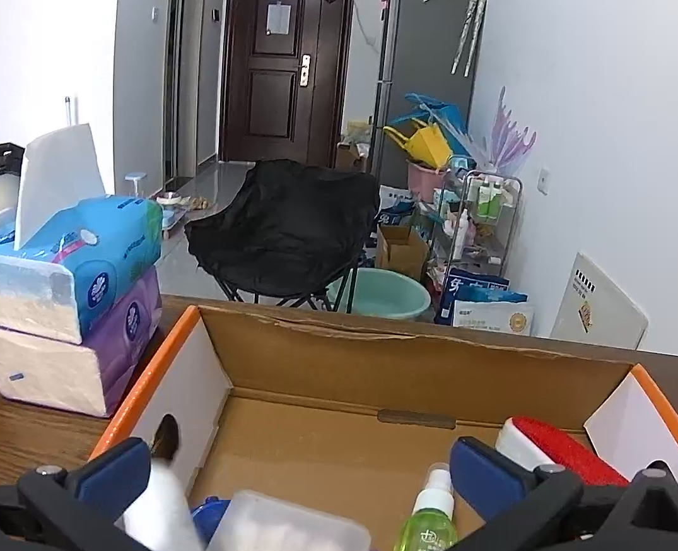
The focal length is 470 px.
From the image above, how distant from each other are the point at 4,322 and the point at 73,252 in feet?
0.235

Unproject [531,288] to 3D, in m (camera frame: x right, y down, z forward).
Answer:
(0.721, 0.037, 1.667)

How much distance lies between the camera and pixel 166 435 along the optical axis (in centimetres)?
22.6

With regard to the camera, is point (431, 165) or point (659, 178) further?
point (431, 165)

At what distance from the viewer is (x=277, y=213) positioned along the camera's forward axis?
1598 millimetres

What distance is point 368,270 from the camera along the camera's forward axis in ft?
6.582

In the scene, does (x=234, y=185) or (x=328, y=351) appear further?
(x=234, y=185)

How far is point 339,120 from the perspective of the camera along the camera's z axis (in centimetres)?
437.2

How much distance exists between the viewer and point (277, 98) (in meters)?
4.303

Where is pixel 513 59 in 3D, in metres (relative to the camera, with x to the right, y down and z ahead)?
(0.843, -1.050, 1.992)

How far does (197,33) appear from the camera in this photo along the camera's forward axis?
3.398 meters

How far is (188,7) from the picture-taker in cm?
329.3

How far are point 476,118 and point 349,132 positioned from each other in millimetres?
1975

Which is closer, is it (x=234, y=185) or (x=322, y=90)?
(x=234, y=185)

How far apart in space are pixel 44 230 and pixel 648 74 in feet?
4.417

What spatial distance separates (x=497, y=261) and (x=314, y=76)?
3061 mm

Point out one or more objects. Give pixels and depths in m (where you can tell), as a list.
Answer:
- white bottle [163, 514]
- small translucent green spray bottle [427, 525]: 0.210 m
- cardboard box [417, 368]: 0.313 m
- frosted rectangular plastic case [285, 529]: 0.165 m

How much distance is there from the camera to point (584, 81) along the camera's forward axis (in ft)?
4.393
